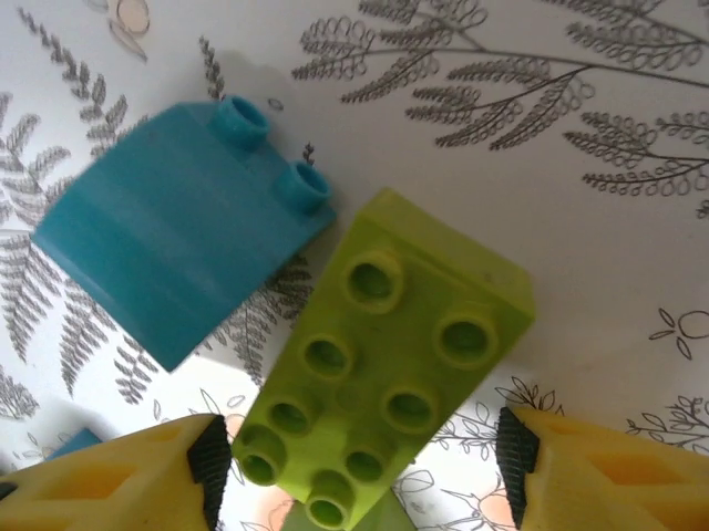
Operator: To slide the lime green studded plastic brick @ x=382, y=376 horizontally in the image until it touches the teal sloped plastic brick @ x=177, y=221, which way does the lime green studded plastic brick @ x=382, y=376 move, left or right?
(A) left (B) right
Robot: A
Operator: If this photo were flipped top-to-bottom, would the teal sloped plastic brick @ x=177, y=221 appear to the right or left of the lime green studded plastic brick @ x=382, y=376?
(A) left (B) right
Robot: A
